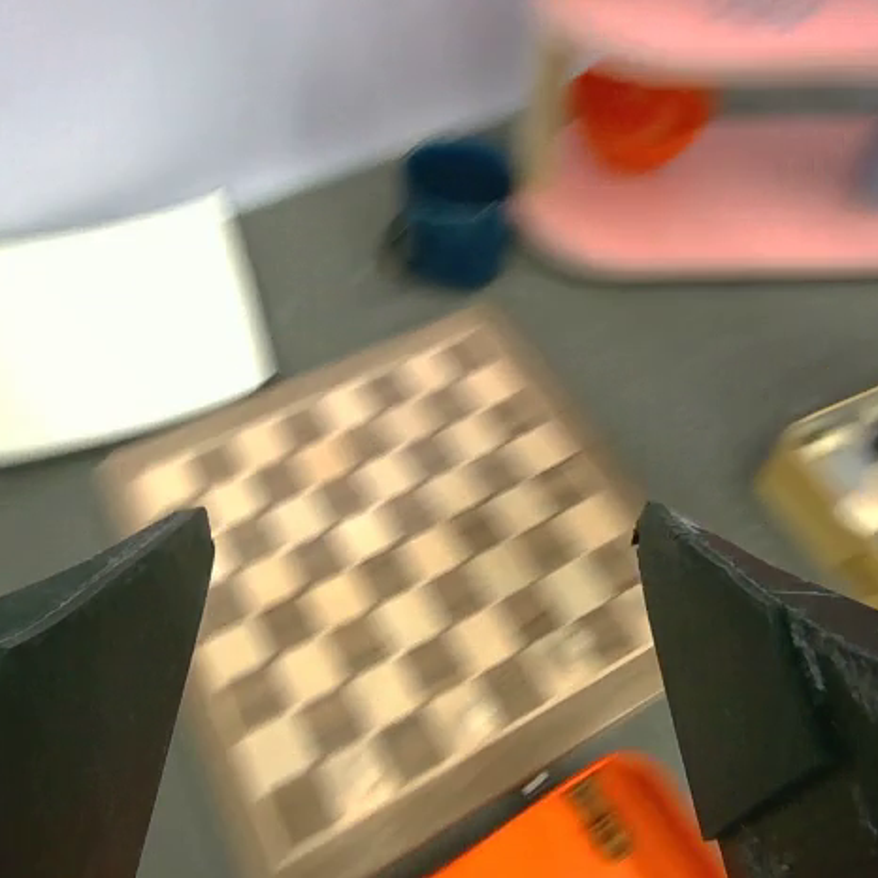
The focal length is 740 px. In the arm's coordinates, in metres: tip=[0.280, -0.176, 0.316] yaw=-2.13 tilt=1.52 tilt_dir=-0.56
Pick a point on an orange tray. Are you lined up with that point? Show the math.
Orange tray: pixel (615, 824)
Going straight down, the gripper lands at: (418, 800)
Error right in the image ≈ 0.101 m
Error up in the image ≈ -0.007 m
Image right, in the arm's axes = (cos(yaw), sin(yaw)) = (cos(-2.13), sin(-2.13)) = (-0.531, -0.848)
Image up, in the arm's axes = (-sin(yaw), cos(yaw)) = (0.848, -0.531)
Move = error right × image right + error up × image up = 0.101 × (-0.531, -0.848) + (-0.007) × (0.848, -0.531) = (-0.060, -0.082) m
New position = tip + move = (0.280, -0.176) + (-0.060, -0.082) = (0.220, -0.258) m
Length of the move = √((-0.060)² + (-0.082)²) = 0.102 m
Lined up (within 0.02 m)? 0.102 ≥ 0.02, so no
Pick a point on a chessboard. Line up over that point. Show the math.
Chessboard: pixel (426, 626)
Going straight down, the gripper lands at: (418, 800)
Error right in the image ≈ 0.004 m
Error up in the image ≈ 0.088 m
Image right, in the arm's axes = (cos(yaw), sin(yaw)) = (cos(-2.13), sin(-2.13)) = (-0.531, -0.848)
Image up, in the arm's axes = (-sin(yaw), cos(yaw)) = (0.848, -0.531)
Move = error right × image right + error up × image up = 0.004 × (-0.531, -0.848) + 0.088 × (0.848, -0.531) = (0.072, -0.050) m
New position = tip + move = (0.280, -0.176) + (0.072, -0.050) = (0.352, -0.226) m
Length of the move = √(0.072² + (-0.050)²) = 0.088 m
Lined up already (within 0.02 m)? 0.088 ≥ 0.02, so no
